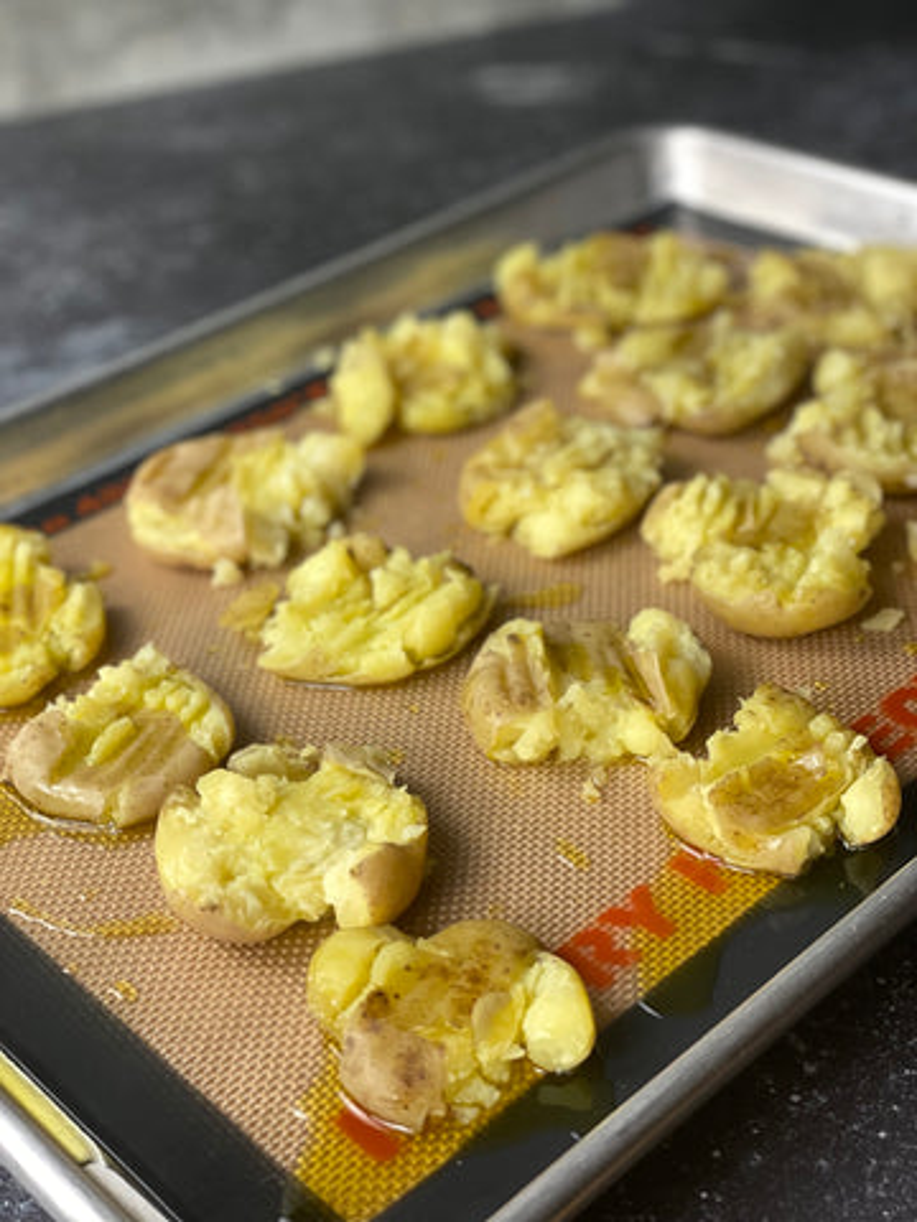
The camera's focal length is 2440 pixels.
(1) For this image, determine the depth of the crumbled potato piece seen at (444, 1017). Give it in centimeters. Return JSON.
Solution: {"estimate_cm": 55.7}
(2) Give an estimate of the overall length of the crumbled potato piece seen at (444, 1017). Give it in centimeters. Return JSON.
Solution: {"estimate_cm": 6.3}
